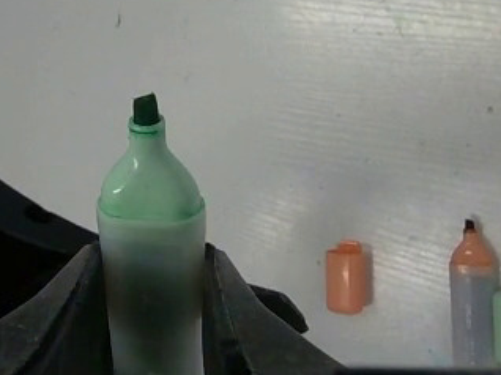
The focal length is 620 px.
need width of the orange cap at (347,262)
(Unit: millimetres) 30 millimeters
